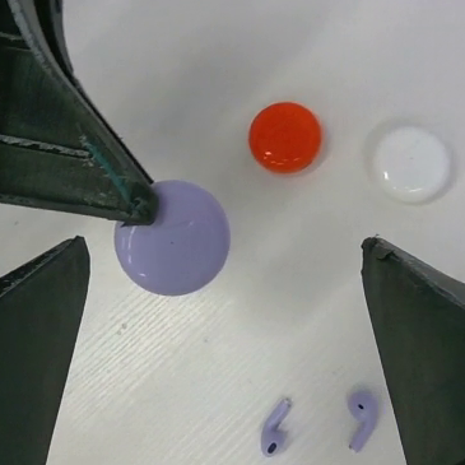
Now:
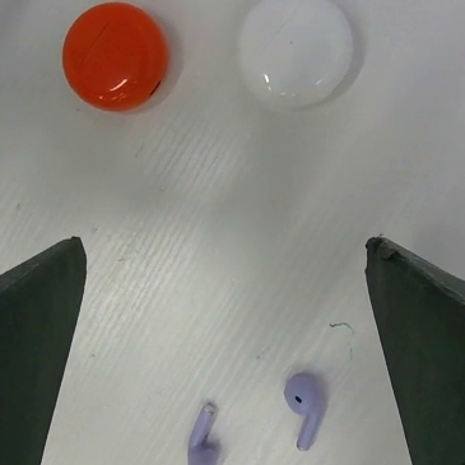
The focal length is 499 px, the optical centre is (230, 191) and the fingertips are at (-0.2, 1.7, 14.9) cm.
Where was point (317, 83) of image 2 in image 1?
[419, 189]
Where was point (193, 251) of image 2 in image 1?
[301, 281]
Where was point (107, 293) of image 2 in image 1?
[230, 297]
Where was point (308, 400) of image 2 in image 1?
[368, 410]
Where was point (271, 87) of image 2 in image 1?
[388, 183]
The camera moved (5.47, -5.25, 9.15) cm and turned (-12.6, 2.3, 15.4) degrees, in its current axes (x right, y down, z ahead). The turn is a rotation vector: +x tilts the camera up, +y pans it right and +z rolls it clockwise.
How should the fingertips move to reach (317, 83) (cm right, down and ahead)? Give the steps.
Same point in image 1: (419, 189)
Lens distortion: small
Corrected for the turn = (419, 189) rotated by (12.6, -2.3, -15.4) degrees = (381, 30)
Parallax in x = 381 - 317 = 64 px
Pixels from centre = 381 - 230 = 151 px
Depth = (focal length × move right - pixels from centre × move ahead) / parallax = (499 × 5.47 - 151 × 9.15) / 64 = (2729.53 - 1381.65) / 64 = 1347.88 / 64 = 21.1 cm
Right of the camera = (x - centre x) × depth / focal length = (317 - 230) × 21.1 / 499 = 3.7 cm
Down from the camera = (y - centre y) × depth / focal length = (83 - 191) × 21.1 / 499 = -4.6 cm
From the fingertips = (right, down, depth) - fingertips = (3.7, -4.6, 21.1) - (-0.2, 1.7, 14.9) = (3.9, -6.3, 6.2) cm
If I closed now, would that point be between the fingertips? no
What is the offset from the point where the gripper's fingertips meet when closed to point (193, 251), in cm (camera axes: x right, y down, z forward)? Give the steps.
Same point in image 1: (301, 281)
Lens distortion: small
Corrected for the turn = (301, 281) rotated by (12.6, -2.3, -15.4) degrees = (287, 152)
Parallax in y = 152 - 251 = -99 px
Pixels from centre = 152 - 191 = -39 px
Depth = (focal length × move down - pixels from centre × move ahead) / parallax = (499 × (-5.25) - (-39) × 9.15) / (-99) = (-2619.75 - (-356.85)) / (-99) = -2262.9 / (-99) = 22.9 cm
Right of the camera = (x - centre x) × depth / focal length = (193 - 230) × 22.9 / 499 = -1.7 cm
Down from the camera = (y - centre y) × depth / focal length = (251 - 191) × 22.9 / 499 = 2.8 cm
From the fingertips = (right, down, depth) - fingertips = (-1.7, 2.8, 22.9) - (-0.2, 1.7, 14.9) = (-1.5, 1.1, 8.0) cm
If I closed now, would that point be between the fingertips? no
